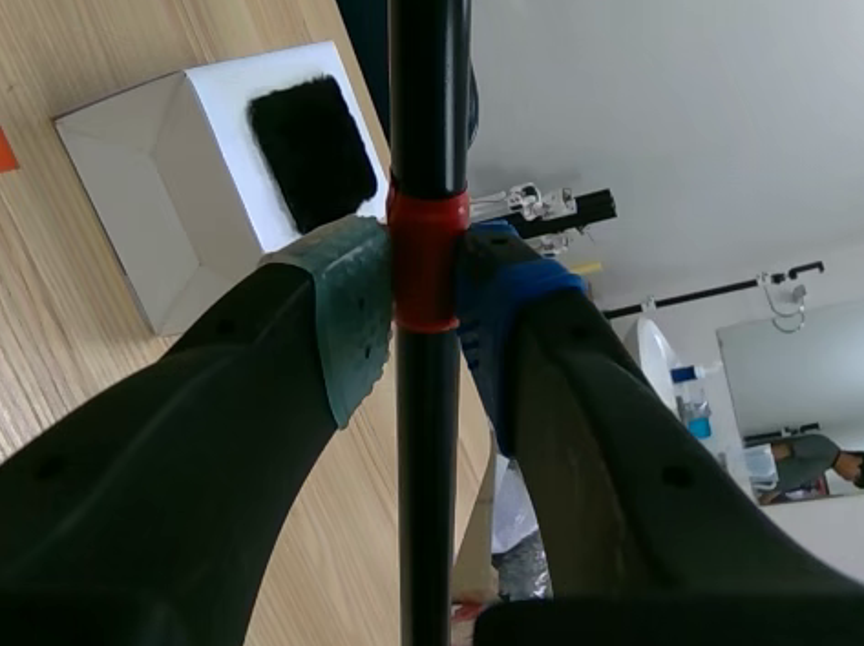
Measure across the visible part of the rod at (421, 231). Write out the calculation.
Real span ≈ 1.1 cm
Edge pixels: (391, 231), (461, 231)
Span in the image = 461 − 391 = 70 px
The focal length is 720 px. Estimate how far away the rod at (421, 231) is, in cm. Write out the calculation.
Distance from the camera = focal length × real span ÷ span in the image = 720 × 1.1 ÷ 70 = 11.3 cm
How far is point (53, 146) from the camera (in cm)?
31.9
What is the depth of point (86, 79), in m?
0.346
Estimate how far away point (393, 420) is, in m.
0.563
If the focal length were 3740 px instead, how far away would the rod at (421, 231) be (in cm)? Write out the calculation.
Distance from the camera = focal length × real span ÷ span in the image = 3740 × 1.1 ÷ 70 = 58.8 cm
